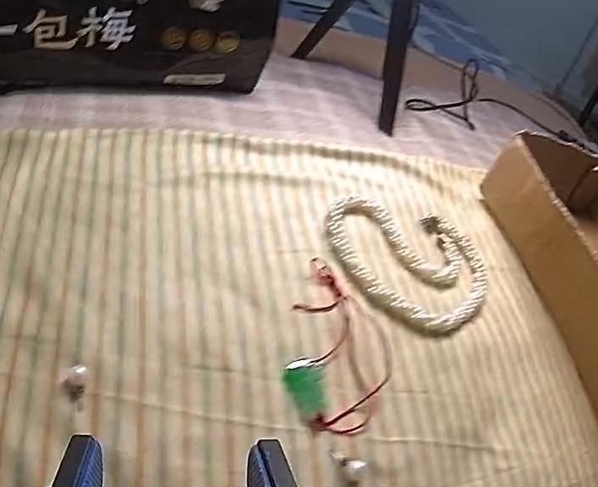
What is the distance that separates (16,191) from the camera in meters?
0.25

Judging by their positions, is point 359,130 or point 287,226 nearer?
point 287,226

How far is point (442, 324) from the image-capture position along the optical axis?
0.29 m

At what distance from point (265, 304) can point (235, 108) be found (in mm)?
190

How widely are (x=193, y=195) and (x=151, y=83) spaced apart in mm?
128

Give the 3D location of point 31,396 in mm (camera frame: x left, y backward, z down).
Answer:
(105, -182, 60)

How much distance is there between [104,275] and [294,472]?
0.416 feet

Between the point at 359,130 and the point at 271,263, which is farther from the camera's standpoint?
the point at 359,130

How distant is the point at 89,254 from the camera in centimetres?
24.3

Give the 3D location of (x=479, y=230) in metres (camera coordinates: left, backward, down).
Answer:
(-0.136, -0.378, -0.013)

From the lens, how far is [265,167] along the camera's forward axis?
13.38 inches

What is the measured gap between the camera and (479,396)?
10.51 inches

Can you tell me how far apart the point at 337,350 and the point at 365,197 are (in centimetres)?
13.1

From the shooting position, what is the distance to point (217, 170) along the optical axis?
0.32 metres

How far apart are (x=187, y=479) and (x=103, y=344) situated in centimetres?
7.0

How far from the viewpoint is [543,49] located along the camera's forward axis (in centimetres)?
199.6

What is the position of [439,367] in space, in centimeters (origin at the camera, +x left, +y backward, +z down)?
(-7.7, -27.0, 6.3)

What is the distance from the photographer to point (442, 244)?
35.0cm

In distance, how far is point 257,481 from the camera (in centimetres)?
10.4

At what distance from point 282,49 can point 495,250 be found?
285 mm

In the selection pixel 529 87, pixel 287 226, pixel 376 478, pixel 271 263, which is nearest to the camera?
pixel 376 478

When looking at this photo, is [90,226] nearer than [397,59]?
Yes

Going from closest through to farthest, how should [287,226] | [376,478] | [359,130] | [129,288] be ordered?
[376,478], [129,288], [287,226], [359,130]
